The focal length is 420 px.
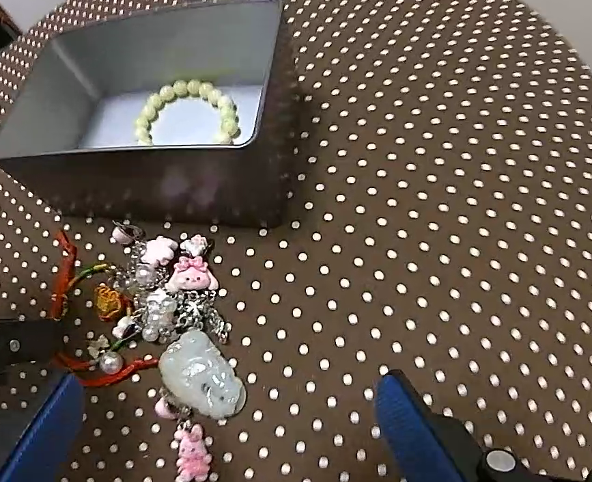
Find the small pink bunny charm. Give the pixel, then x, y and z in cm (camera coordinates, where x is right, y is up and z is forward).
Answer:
(191, 455), at (-5.1, -11.1, 19.3)

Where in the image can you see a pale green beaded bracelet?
(191, 109)

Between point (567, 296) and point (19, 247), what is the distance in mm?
356

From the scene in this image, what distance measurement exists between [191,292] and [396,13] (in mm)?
271

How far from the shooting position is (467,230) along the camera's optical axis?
0.231 m

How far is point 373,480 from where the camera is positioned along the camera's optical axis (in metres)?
0.186

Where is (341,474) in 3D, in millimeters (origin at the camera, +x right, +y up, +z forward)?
(26, -117, 190)

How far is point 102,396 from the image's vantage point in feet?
0.708

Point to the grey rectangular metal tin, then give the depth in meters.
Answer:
(64,56), 0.237 meters

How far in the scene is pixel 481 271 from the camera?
0.221 m

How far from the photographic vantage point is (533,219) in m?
0.230

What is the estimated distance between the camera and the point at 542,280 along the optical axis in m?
0.213

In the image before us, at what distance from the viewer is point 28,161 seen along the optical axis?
19.1cm

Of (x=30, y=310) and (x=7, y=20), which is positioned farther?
(x=7, y=20)

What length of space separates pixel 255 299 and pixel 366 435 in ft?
0.312

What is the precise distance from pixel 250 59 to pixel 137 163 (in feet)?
0.351

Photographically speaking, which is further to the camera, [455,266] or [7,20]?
[7,20]

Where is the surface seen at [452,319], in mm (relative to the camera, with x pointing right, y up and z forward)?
(85, -41, 214)

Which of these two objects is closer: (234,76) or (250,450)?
(250,450)

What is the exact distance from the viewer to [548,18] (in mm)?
768

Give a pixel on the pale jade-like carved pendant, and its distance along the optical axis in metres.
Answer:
(201, 374), 0.201 metres
